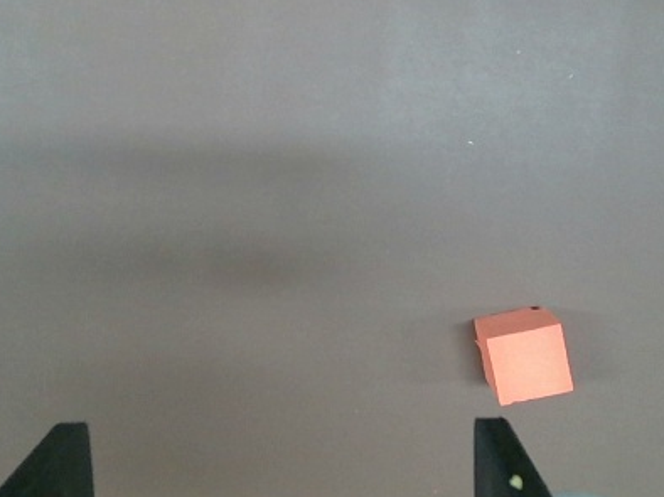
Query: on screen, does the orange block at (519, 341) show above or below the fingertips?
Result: Above.
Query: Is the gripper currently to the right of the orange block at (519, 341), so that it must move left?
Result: Nope.
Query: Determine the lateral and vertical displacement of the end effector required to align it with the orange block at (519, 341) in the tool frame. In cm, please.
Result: Right 17 centimetres, down 10 centimetres.
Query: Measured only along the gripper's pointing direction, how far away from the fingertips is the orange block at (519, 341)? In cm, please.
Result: 35 centimetres.
